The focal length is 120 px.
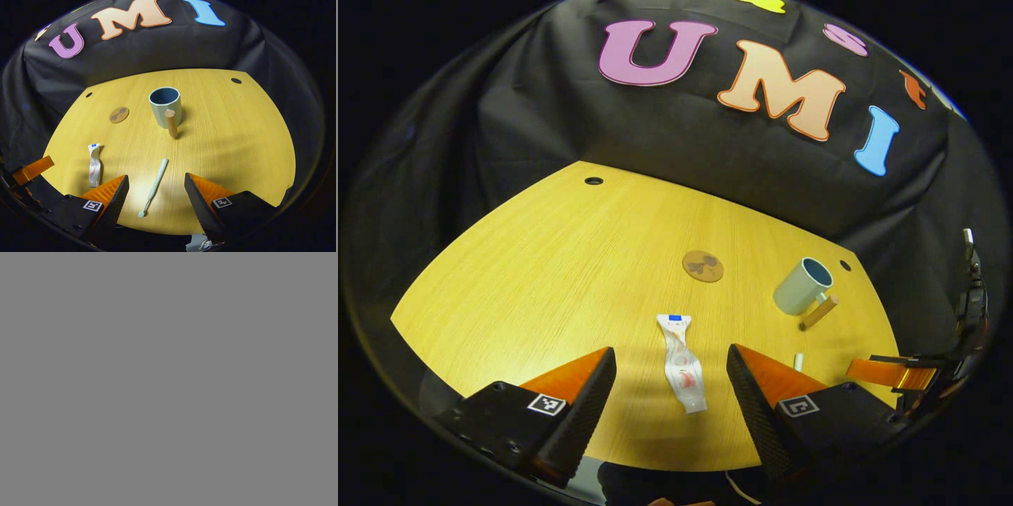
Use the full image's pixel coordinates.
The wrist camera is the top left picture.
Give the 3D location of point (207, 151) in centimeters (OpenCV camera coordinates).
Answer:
(9.9, 7.1, 26.3)

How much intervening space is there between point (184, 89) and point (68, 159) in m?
0.572

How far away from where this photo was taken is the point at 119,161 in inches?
10.88

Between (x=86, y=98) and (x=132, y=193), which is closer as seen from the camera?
(x=132, y=193)

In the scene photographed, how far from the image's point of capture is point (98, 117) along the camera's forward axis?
1.350 feet

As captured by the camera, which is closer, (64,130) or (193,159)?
(193,159)

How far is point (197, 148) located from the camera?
0.895 ft

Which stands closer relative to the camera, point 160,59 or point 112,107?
point 112,107

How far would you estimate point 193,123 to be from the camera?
32.5cm

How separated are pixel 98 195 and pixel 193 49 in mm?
701

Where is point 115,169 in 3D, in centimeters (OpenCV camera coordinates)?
(-14.1, 13.5, 26.0)

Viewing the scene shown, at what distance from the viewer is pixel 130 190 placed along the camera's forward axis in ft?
0.726

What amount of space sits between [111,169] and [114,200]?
224 millimetres

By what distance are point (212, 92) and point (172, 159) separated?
0.327 m

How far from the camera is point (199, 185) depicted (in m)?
0.111

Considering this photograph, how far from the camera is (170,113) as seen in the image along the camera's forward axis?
227 mm

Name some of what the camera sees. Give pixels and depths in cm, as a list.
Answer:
- cup [165, 106]: 24.9 cm
- coaster [118, 114]: 39.2 cm
- toothbrush [153, 187]: 21.7 cm

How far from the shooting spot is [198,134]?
30.0 cm
